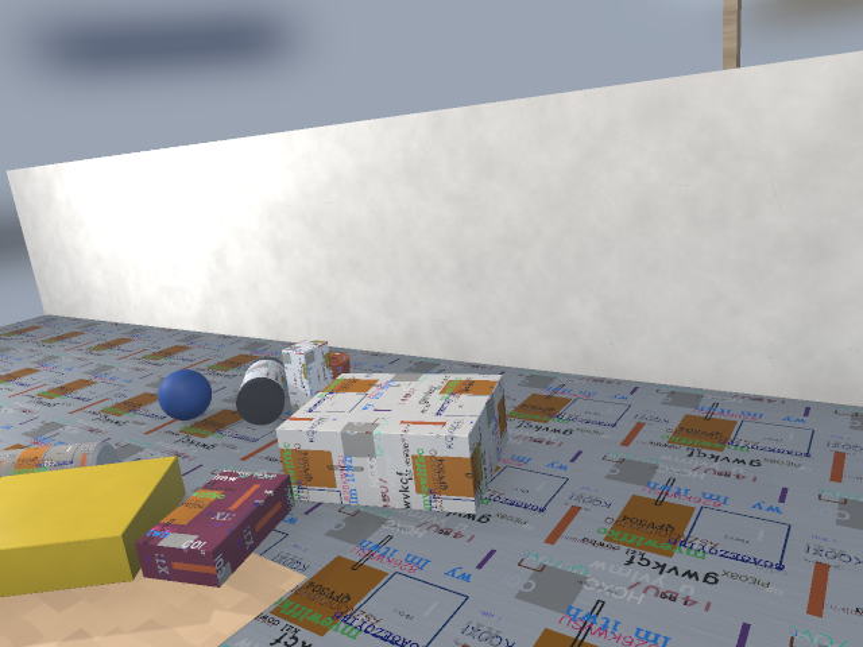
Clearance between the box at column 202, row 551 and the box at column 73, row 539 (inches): 0.3
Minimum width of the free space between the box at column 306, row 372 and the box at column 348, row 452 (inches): 3.1
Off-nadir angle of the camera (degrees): 75
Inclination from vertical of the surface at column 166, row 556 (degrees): 0
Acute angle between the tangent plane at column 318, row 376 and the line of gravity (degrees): 0
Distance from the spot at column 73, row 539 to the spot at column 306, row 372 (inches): 13.2
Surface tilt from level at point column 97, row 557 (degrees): 90
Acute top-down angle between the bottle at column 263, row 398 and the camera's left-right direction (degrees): 82
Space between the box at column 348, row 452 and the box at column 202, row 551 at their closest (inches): 0.4
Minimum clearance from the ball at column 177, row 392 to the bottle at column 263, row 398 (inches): 1.6
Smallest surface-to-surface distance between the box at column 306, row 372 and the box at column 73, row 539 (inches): 7.7
